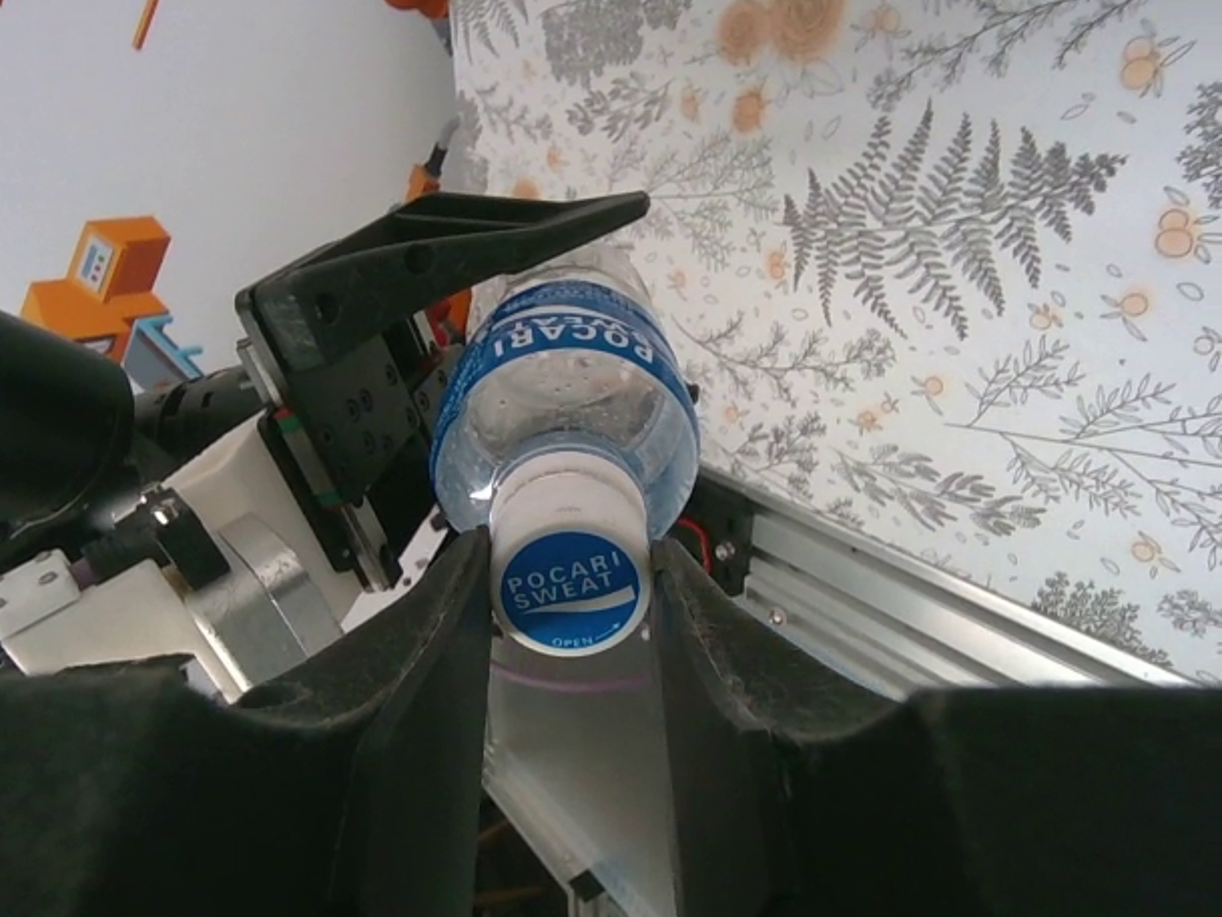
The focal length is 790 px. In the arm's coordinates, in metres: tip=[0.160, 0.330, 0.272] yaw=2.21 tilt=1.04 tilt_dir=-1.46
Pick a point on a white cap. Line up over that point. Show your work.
White cap: pixel (570, 576)
Going straight down, the gripper lands at: (1180, 343)
Offset right in the image: about 0.010 m (measured in the arm's xy plane; from this camera angle, the point appears left of the landing spot)
Offset up in the image: about 0.003 m
Image right, in the arm's axes = (cos(yaw), sin(yaw)) = (cos(2.21), sin(2.21)) = (-0.597, 0.803)
Image up, in the arm's axes = (-sin(yaw), cos(yaw)) = (-0.803, -0.597)
Move = offset right * image right + offset up * image up = 0.010 * (-0.597, 0.803) + 0.003 * (-0.803, -0.597) = (-0.008, 0.006) m
Goal = tip + move = (0.160, 0.330) + (-0.008, 0.006) = (0.152, 0.336) m
Distance to move = sqrt((-0.008)^2 + 0.006^2) = 0.010 m
Lined up before moving (within 0.02 m)? 0.010 < 0.02, so yes
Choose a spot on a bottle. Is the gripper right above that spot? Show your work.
Bottle: pixel (560, 366)
Going straight down, the gripper lands at: (1180, 343)
Offset right in the image: about -0.031 m
Offset up in the image: about 0.025 m (measured in the arm's xy plane; from this camera angle, the point appears below the landing spot)
Image right, in the arm's axes = (cos(yaw), sin(yaw)) = (cos(2.21), sin(2.21)) = (-0.597, 0.803)
Image up, in the arm's axes = (-sin(yaw), cos(yaw)) = (-0.803, -0.597)
Move = offset right * image right + offset up * image up = -0.031 * (-0.597, 0.803) + 0.025 * (-0.803, -0.597) = (-0.002, -0.040) m
Goal = tip + move = (0.160, 0.330) + (-0.002, -0.040) = (0.158, 0.290) m
Distance to move = sqrt((-0.002)^2 + (-0.040)^2) = 0.040 m
Lined up (within 0.02 m)? 0.040 >= 0.02, so no
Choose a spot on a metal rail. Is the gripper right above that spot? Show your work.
Metal rail: pixel (901, 586)
Going straight down, the gripper lands at: (1180, 343)
Offset right in the image: about -0.088 m
Offset up in the image: about -0.152 m
Image right, in the arm's axes = (cos(yaw), sin(yaw)) = (cos(2.21), sin(2.21)) = (-0.597, 0.803)
Image up, in the arm's axes = (-sin(yaw), cos(yaw)) = (-0.803, -0.597)
Move = offset right * image right + offset up * image up = -0.088 * (-0.597, 0.803) + (-0.152) * (-0.803, -0.597) = (0.175, 0.020) m
Goal = tip + move = (0.160, 0.330) + (0.175, 0.020) = (0.335, 0.350) m
Distance to move = sqrt(0.175^2 + 0.020^2) = 0.176 m
Lined up (within 0.02 m)? 0.176 >= 0.02, so no
